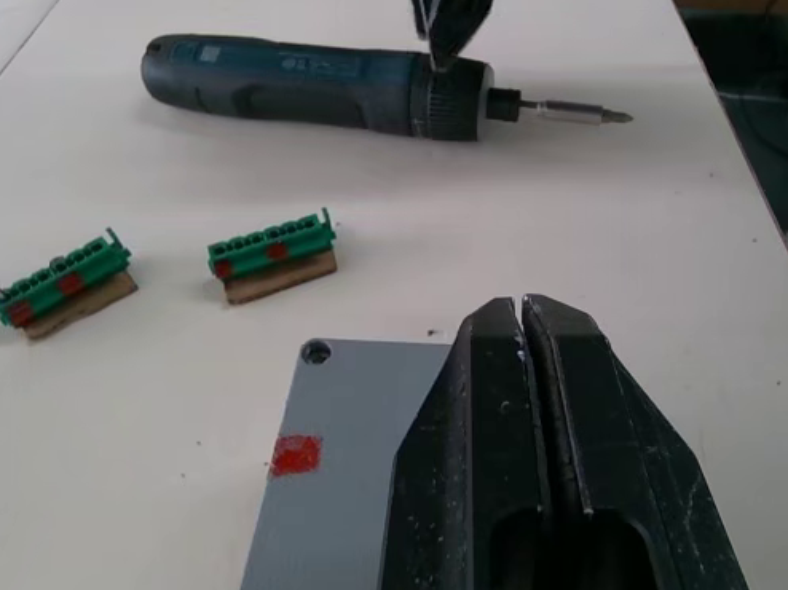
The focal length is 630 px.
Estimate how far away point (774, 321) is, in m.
0.241
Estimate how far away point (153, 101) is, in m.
0.329
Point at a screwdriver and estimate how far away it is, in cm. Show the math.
Position in the image: (382, 91)
Edge pixels: (142, 64), (630, 118)
Apparent size = sqrt((630 - 142)**2 + (118 - 64)**2) = 491 px
Real size ~ 24.2 cm
Distance = focal length * real size / apparent size = 630 * 24.2 / 491 = 31.1 cm
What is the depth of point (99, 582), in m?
0.181
